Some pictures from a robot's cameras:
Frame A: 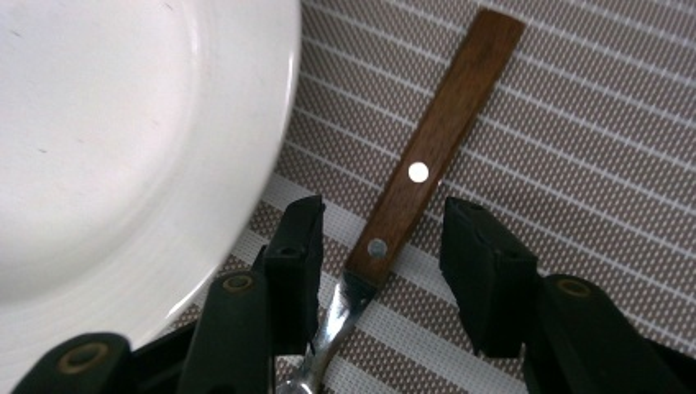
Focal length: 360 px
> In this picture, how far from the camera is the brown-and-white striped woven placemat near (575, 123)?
About 0.125 metres.
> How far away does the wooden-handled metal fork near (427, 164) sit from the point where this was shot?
About 0.120 metres.
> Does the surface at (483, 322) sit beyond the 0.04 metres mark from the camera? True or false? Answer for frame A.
True.
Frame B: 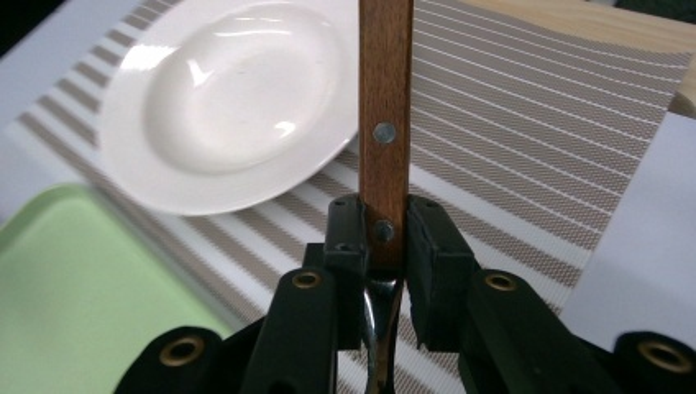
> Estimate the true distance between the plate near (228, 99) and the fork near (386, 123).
About 0.223 metres.
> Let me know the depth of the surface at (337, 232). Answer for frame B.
About 0.080 metres.
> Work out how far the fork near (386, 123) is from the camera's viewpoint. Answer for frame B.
About 0.084 metres.
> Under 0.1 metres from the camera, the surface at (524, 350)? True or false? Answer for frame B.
True.
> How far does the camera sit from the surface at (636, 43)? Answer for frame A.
About 0.126 metres.
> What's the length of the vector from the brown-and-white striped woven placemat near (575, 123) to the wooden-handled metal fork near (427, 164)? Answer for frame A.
About 0.056 metres.
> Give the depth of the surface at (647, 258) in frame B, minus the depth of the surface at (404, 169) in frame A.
0.057 metres.
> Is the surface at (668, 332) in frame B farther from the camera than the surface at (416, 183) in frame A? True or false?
True.
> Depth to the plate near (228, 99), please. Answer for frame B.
About 0.274 metres.
